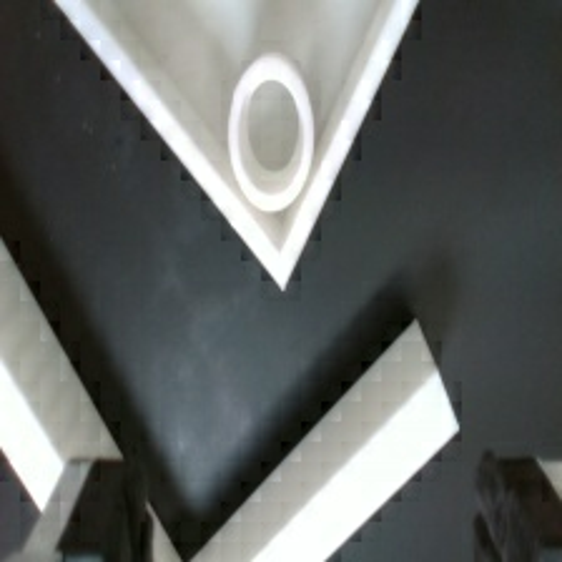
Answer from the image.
Q1. Between the white leg @ (327, 452) and the panel @ (339, 76), how far is it in inches? Write numbers in words.
A1. Four inches.

Q2. How far back from the lens is the surface at (299, 472) in inches? Write numbers in words.
A2. Eight inches.

Q3. Quick one: depth of the panel @ (339, 76) in inches? Write numbers in words.
A3. Seven inches.

Q4. Distance between the surface at (525, 360) and the surface at (548, 26) please
Answer in inches. Write numbers in words.
A4. Four inches.

Q5. What's the distance from my viewpoint to the white leg @ (327, 452) in inches? Write numbers in words.
A5. Seven inches.

Q6. What's the distance between the surface at (299, 472) and the surface at (134, 212) in inches? Write numbers in words.
A6. Four inches.

Q7. In this picture, how far from the camera is the surface at (397, 71) in inches? Write numbers in words.
A7. Seven inches.

Q8. Give the 3D distance separating the surface at (397, 71) and the surface at (219, 201). Answer in inches. Write numbers in words.
A8. Three inches.

